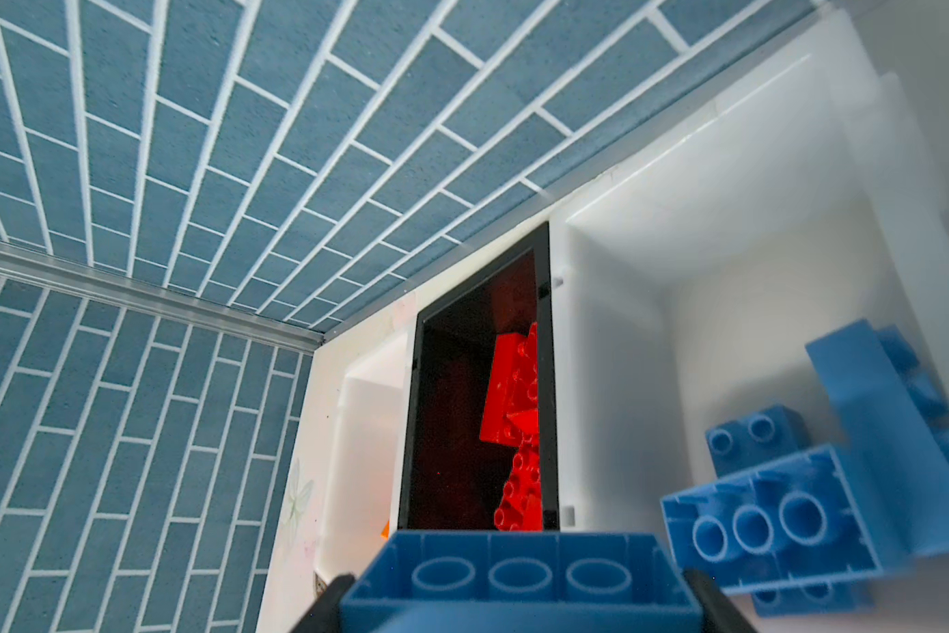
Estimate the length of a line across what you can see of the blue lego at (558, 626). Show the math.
Real span ≈ 5.7 cm
Edge pixels: (341, 625), (701, 628)
Apparent span = √((701 − 341)² + (628 − 625)²) = 360 px
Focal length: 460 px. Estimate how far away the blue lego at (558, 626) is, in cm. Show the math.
Depth = focal length × real span / apparent span = 460 × 5.7 / 360 = 7.3 cm
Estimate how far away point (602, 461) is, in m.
0.17
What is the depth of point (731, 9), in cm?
25.7
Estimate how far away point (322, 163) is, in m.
0.39
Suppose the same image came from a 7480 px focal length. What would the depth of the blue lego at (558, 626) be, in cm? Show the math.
Depth = focal length × real span / apparent span = 7480 × 5.7 / 360 = 118.4 cm
